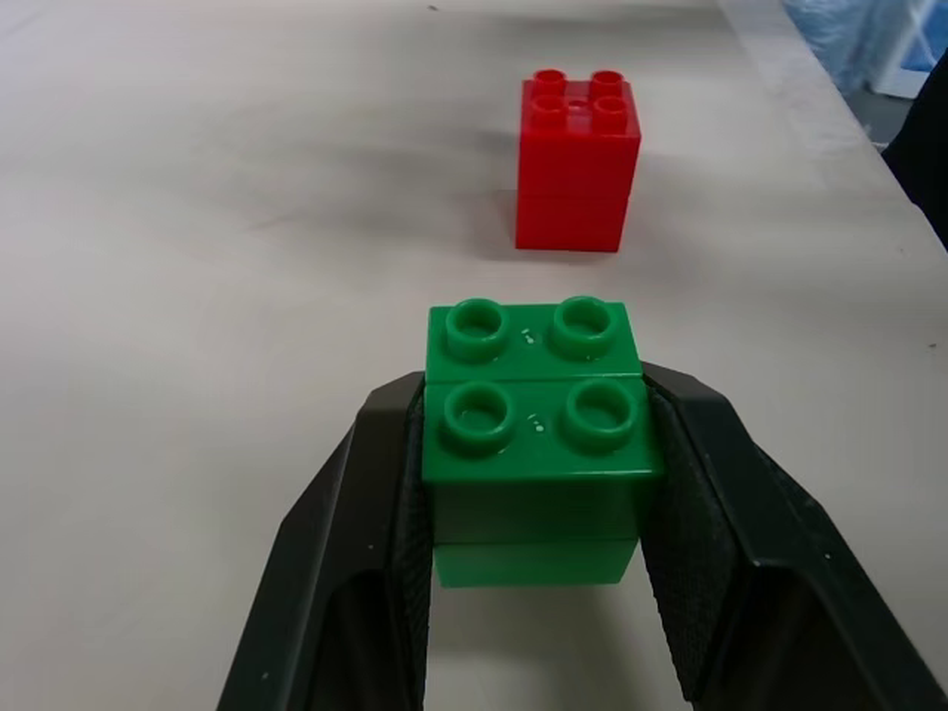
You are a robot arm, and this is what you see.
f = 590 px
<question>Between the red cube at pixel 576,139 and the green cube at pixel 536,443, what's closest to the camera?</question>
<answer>the green cube</answer>
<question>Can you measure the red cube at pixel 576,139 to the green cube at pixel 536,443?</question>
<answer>about 10.8cm</answer>
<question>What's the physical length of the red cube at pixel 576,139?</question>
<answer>about 5.1cm</answer>
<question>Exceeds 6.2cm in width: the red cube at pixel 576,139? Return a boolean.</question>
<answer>false</answer>
